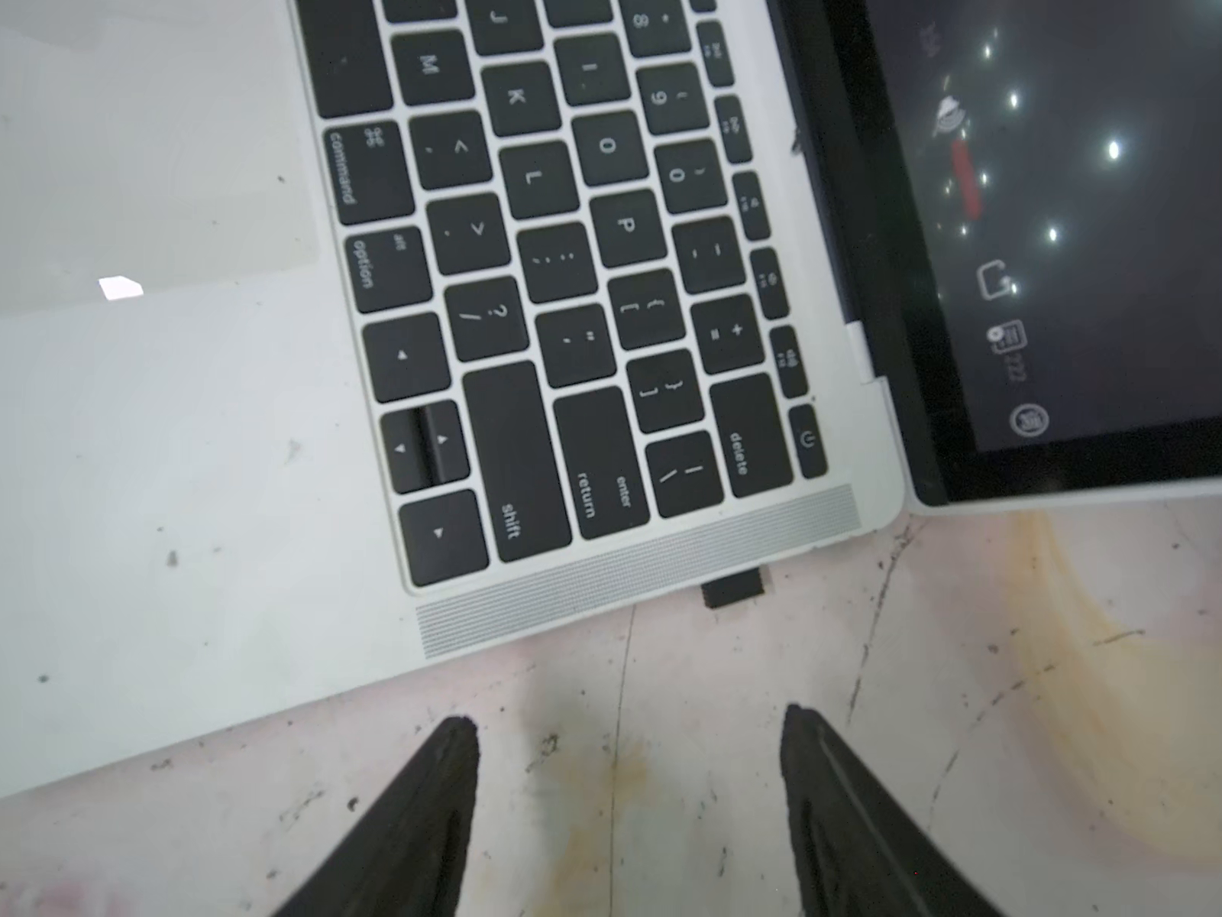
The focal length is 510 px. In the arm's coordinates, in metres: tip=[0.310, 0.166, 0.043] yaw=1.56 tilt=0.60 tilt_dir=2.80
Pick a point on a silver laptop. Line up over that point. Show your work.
Silver laptop: at (426, 326)
Going straight down, the gripper lands at: (602, 685)
Error right in the image ~ -0.043 m
Error up in the image ~ 0.077 m
Image right, in the arm's axes = (cos(yaw), sin(yaw)) = (cos(1.56), sin(1.56)) = (0.011, 1.000)
Image up, in the arm's axes = (-sin(yaw), cos(yaw)) = (-1.000, 0.011)
Move = error right * image right + error up * image up = -0.043 * (0.011, 1.000) + 0.077 * (-1.000, 0.011) = (-0.077, -0.042) m
New position = tip + move = (0.310, 0.166) + (-0.077, -0.042) = (0.233, 0.124) m
Distance to move = sqrt((-0.077)**2 + (-0.042)**2) = 0.088 m
Lined up to begin with (within 0.02 m)? 0.088 >= 0.02, so no
